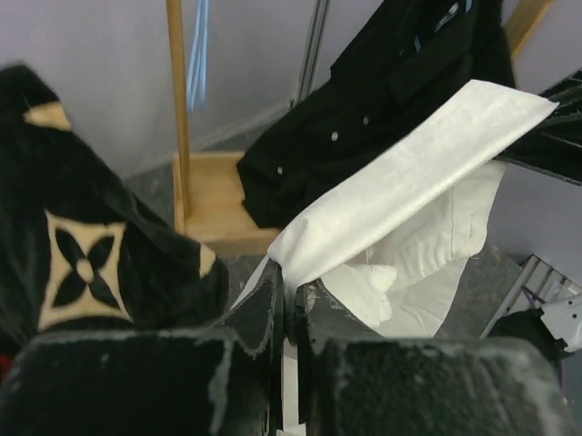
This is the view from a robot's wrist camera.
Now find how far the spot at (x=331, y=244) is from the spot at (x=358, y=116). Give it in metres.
0.584 m

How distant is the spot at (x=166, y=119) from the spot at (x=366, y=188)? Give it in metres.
0.698 m

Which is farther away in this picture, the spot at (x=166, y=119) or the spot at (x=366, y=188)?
the spot at (x=166, y=119)

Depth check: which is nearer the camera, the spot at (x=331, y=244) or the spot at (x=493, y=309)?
the spot at (x=331, y=244)

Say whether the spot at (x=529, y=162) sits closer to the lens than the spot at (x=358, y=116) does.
yes

